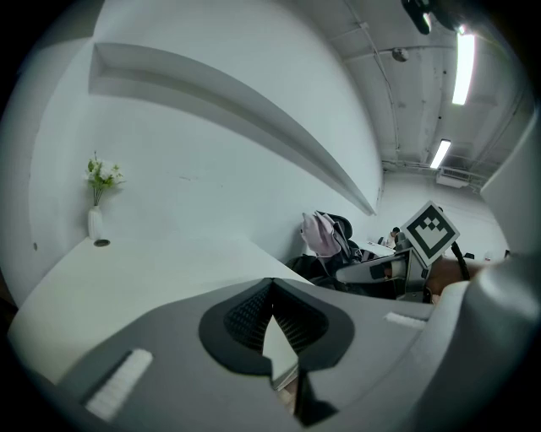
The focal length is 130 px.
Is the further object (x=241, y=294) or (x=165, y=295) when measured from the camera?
(x=165, y=295)

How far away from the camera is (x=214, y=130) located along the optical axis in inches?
19.65

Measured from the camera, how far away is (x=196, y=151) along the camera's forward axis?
0.479 meters

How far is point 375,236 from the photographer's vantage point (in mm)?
3251

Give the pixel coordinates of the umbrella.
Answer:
(319,234)

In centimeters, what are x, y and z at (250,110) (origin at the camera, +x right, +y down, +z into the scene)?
(-10.5, -55.6, 55.5)

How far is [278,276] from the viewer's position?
1.451 feet

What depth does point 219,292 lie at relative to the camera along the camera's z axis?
7.9 cm

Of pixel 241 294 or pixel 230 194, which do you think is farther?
pixel 230 194

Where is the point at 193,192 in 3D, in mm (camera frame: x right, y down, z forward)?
(-345, -101, 513)

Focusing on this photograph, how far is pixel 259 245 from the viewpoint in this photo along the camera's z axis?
809 mm

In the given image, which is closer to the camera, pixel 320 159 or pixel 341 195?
pixel 320 159

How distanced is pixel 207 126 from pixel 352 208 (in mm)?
2130

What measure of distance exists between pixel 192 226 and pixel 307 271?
2.392ft

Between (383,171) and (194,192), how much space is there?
15.784 ft

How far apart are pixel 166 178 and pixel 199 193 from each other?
0.514 ft

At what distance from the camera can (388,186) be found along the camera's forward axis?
3112mm

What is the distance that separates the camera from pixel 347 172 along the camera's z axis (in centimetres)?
109.1
